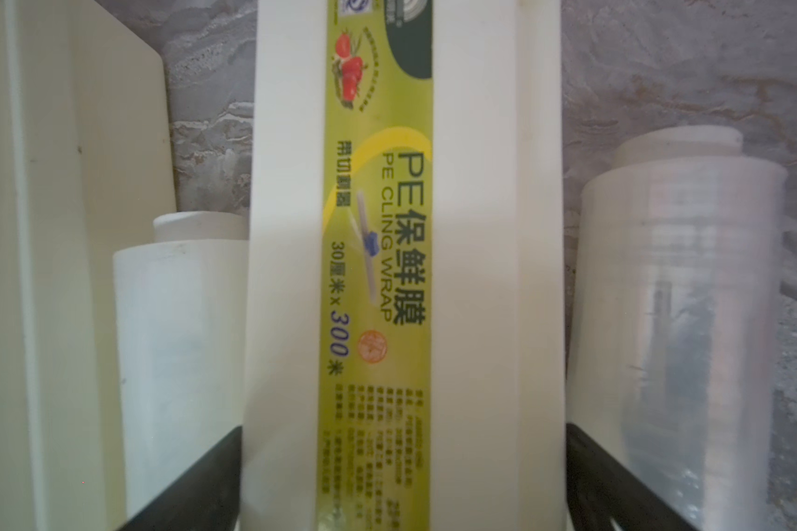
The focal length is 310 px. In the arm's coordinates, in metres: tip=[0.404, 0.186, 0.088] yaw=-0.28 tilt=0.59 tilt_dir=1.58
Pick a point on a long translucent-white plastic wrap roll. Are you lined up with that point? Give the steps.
Long translucent-white plastic wrap roll: at (680, 236)
Spot straight below the gripper: (408, 444)
Error right in the image ≈ 0.092 m
Error up in the image ≈ 0.062 m
Image right, in the arm's axes = (cos(yaw), sin(yaw)) = (cos(-0.28), sin(-0.28)) = (0.961, -0.276)
Image up, in the arm's axes = (-sin(yaw), cos(yaw)) = (0.276, 0.961)
Move = error right × image right + error up × image up = 0.092 × (0.961, -0.276) + 0.062 × (0.276, 0.961) = (0.106, 0.034) m
Goal = tip + move = (0.404, 0.186) + (0.106, 0.034) = (0.510, 0.220) m
Length of the move = √(0.106² + 0.034²) = 0.111 m
Lined up (within 0.02 m)? 0.111 ≥ 0.02, so no
